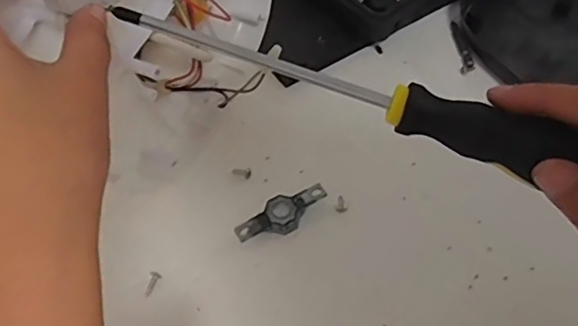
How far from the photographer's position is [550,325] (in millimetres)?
308

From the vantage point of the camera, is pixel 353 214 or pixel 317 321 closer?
pixel 317 321

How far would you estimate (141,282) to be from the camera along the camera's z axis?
1.112 ft

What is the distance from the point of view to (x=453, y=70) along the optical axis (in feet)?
1.368

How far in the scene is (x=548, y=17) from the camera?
0.431 meters

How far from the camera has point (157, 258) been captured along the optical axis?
346 mm

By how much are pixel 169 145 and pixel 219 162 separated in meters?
0.034

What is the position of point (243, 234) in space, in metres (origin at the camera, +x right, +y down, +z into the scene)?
(-0.026, 0.041, 0.347)

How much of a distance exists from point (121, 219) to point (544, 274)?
24.3 cm

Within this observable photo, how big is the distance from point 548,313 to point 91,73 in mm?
259

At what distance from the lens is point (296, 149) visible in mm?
383

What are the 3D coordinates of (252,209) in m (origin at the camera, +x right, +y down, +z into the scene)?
(-0.022, 0.028, 0.362)

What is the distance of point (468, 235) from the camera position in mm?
343

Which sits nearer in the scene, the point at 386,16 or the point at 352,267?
the point at 352,267

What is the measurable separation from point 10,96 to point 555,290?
0.926 ft

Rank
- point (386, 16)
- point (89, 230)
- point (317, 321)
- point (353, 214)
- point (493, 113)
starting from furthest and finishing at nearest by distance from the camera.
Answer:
point (386, 16), point (353, 214), point (317, 321), point (493, 113), point (89, 230)

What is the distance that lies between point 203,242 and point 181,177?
0.045 m

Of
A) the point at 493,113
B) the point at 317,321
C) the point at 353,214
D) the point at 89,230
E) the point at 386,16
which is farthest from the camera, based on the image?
the point at 386,16

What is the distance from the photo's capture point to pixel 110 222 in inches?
13.80

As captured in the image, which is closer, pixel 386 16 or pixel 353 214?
pixel 353 214

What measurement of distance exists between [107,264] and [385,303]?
157 millimetres

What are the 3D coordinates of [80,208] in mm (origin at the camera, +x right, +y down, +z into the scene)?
(-60, 13, 174)

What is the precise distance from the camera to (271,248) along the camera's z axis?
347mm
